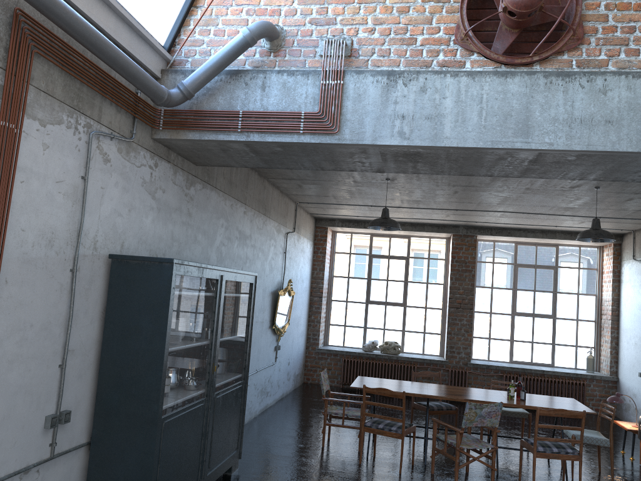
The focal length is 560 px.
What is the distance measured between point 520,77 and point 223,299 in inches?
136

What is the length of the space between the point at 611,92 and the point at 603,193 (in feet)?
13.5

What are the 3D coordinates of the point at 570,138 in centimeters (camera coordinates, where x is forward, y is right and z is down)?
(452, 204, -83)

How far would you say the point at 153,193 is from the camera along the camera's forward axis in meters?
5.28

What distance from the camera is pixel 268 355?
977 centimetres

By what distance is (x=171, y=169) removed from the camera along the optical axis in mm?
5627

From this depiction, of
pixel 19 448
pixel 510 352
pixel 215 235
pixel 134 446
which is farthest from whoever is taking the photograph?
pixel 510 352

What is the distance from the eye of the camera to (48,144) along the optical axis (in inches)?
149

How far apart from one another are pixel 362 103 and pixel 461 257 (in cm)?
850

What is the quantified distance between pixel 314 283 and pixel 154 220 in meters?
8.11

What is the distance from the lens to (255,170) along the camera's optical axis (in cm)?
838

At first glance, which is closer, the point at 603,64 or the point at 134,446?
the point at 134,446

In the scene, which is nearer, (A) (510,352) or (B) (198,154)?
(B) (198,154)

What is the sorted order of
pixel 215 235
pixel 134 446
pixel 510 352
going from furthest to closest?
pixel 510 352, pixel 215 235, pixel 134 446

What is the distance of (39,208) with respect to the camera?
3731 mm

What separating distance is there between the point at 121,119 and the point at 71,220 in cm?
106

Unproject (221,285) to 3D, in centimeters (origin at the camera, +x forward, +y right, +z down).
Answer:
(555, -99, 45)

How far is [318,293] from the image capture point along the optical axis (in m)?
13.2

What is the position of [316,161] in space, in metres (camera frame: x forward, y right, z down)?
(5.61, -0.04, -0.79)

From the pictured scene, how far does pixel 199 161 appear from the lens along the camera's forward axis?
6.03 m

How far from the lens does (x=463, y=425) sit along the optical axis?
252 inches

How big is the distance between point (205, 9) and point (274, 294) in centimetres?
561
